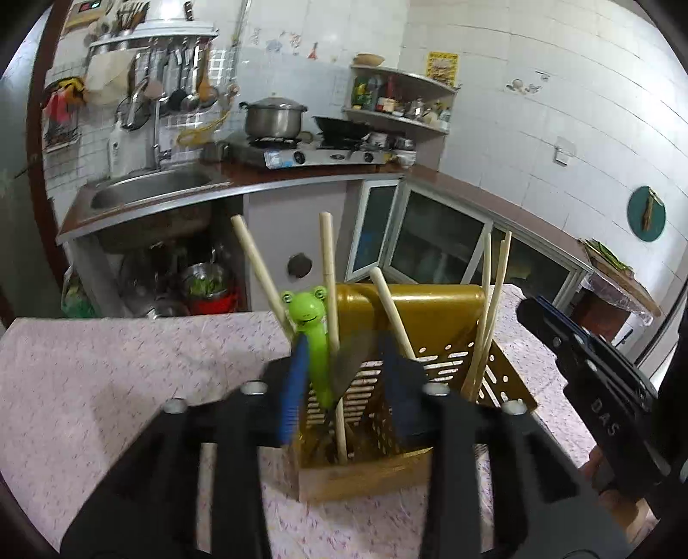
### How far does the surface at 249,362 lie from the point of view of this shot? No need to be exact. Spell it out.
two hundred seventy-five millimetres

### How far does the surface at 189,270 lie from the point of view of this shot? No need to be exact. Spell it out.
nine hundred ninety-five millimetres

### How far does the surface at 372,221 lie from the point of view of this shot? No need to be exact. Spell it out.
one thousand four hundred twenty-two millimetres

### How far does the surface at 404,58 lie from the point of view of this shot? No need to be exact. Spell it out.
one thousand five hundred eighty-five millimetres

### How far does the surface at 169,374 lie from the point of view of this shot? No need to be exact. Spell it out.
two hundred thirty-three millimetres

